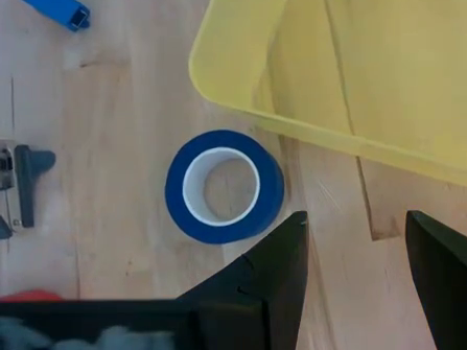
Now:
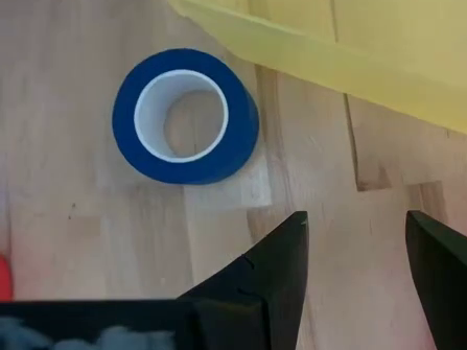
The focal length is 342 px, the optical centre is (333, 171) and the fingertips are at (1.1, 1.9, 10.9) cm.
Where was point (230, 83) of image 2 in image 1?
[260, 155]
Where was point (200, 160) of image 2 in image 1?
[237, 223]
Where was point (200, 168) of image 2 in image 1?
[236, 230]
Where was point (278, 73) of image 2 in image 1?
[298, 141]
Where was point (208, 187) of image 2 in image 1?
[242, 243]
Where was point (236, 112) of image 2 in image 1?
[266, 181]
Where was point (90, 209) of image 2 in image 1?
[143, 265]
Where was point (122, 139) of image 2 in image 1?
[173, 206]
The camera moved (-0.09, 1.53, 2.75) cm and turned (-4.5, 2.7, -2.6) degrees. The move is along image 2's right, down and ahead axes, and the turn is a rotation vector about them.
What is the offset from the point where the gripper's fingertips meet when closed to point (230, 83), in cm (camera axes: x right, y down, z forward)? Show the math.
Match in image 1: (260, 155)
Lens distortion: small
With the camera's turn undone = (260, 155) rotated by (4.5, -2.7, 2.6) degrees = (244, 124)
Disparity in y = 124 - 83 = 41 px
Pixels from centre = 124 - 171 = -47 px
Depth = (focal length * move down - pixels from centre * move ahead) / disparity = (342 * 1.53 - (-47) * 2.75) / 41 = (523.26 - (-129.25)) / 41 = 652.51 / 41 = 15.9 cm
Right of the camera = (x - centre x) * depth / focal length = (230 - 333) * 15.9 / 342 = -4.8 cm
Down from the camera = (y - centre y) * depth / focal length = (83 - 171) * 15.9 / 342 = -4.1 cm
Offset = (right, down, depth) - fingertips = (-4.8, -4.1, 15.9) - (1.1, 1.9, 10.9) = (-5.9, -6.0, 5.0) cm
Would the fingertips close on that exact spot? no
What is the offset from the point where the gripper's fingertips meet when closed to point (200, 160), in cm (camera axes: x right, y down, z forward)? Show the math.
Match in image 1: (237, 223)
Lens distortion: small
With the camera's turn undone = (237, 223) rotated by (4.5, -2.7, 2.6) degrees = (219, 192)
Disparity in y = 192 - 160 = 32 px
Pixels from centre = 192 - 171 = 21 px
Depth = (focal length * move down - pixels from centre * move ahead) / disparity = (342 * 1.53 - 21 * 2.75) / 32 = (523.26 - 57.75) / 32 = 465.51 / 32 = 14.5 cm
Right of the camera = (x - centre x) * depth / focal length = (200 - 333) * 14.5 / 342 = -5.6 cm
Down from the camera = (y - centre y) * depth / focal length = (160 - 171) * 14.5 / 342 = -0.5 cm
Offset = (right, down, depth) - fingertips = (-5.6, -0.5, 14.5) - (1.1, 1.9, 10.9) = (-6.7, -2.4, 3.6) cm
Would the fingertips close on that exact spot? no
